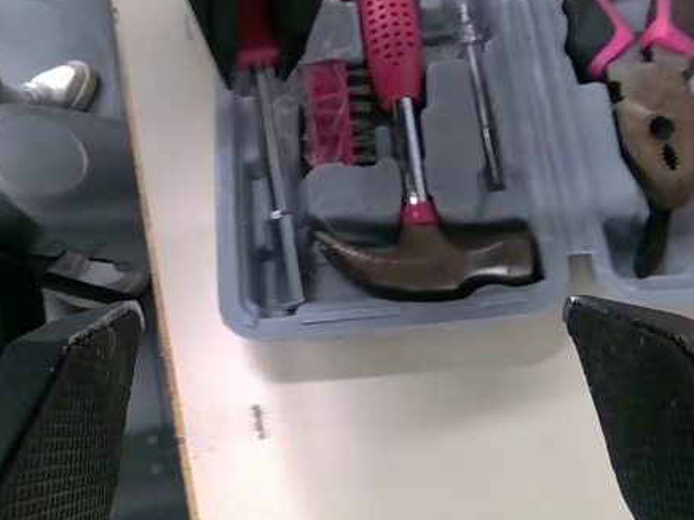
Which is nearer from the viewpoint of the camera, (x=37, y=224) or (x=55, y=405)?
(x=55, y=405)

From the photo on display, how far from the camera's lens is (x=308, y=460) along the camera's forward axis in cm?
21.4

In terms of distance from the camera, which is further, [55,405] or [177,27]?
[177,27]

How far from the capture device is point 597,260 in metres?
0.21

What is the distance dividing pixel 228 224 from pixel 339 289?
0.05 metres

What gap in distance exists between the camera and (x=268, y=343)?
226 millimetres

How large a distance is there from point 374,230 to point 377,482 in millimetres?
87

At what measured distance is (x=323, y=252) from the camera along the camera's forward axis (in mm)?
224

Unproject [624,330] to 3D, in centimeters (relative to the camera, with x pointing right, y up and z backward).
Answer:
(3.8, -1.0, -8.8)

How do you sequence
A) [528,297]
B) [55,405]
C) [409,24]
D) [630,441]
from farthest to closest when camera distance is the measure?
[409,24]
[528,297]
[630,441]
[55,405]

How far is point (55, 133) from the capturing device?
0.36 m

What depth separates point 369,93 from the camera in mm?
248

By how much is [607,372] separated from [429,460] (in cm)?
12.7

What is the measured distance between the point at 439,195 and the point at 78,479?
176mm

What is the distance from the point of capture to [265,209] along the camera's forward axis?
0.23 meters

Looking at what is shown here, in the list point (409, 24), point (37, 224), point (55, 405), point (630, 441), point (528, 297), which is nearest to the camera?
point (55, 405)

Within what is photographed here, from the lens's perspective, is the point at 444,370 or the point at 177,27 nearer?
the point at 444,370

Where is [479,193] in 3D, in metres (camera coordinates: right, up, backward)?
(0.046, 0.024, -0.225)

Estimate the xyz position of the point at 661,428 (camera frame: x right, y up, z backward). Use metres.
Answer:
(0.039, -0.021, -0.079)

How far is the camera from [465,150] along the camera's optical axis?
9.10 inches

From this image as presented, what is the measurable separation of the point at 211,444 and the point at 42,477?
0.17 metres

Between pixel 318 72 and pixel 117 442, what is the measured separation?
189 mm

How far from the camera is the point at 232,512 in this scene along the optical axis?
0.21m
